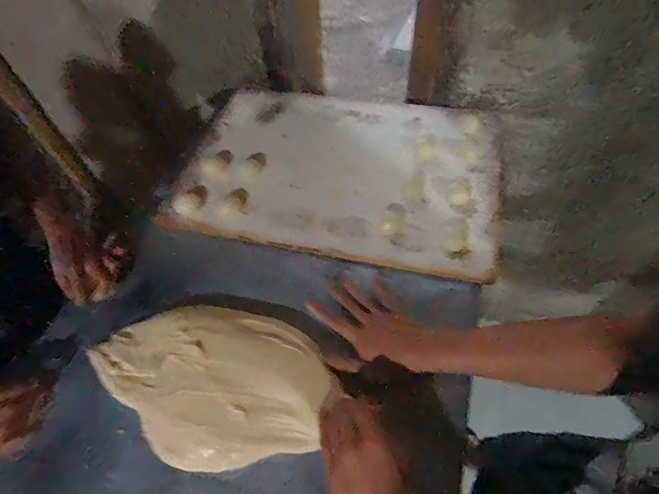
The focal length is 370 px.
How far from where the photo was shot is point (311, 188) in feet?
2.319

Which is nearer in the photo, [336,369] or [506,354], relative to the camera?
[506,354]

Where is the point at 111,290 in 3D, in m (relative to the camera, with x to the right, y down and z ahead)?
(-0.360, 0.072, 0.609)

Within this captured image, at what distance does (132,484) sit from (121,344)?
181 mm

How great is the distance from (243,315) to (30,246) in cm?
34.4

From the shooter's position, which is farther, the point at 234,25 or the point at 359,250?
the point at 234,25

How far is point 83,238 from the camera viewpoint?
603mm

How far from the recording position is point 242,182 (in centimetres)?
71.2

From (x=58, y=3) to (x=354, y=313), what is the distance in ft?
3.332

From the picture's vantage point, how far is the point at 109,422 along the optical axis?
0.499 metres

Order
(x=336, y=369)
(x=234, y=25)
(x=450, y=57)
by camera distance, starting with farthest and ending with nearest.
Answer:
(x=234, y=25)
(x=450, y=57)
(x=336, y=369)

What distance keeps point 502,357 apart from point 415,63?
659 mm

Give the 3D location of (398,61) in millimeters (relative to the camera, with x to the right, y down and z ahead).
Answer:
(158, -425, 841)

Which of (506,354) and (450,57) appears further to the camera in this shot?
(450,57)

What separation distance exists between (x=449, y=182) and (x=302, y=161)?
300mm

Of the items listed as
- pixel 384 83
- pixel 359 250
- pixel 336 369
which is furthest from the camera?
pixel 384 83

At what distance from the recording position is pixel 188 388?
474 mm

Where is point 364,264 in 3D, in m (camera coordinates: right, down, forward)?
(0.057, 0.029, 0.603)

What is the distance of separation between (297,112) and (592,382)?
73.4cm

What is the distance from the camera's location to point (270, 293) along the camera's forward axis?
591mm

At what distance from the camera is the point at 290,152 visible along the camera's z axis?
0.798m

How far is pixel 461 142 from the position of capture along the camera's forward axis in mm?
734

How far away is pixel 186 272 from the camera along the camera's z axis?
649mm
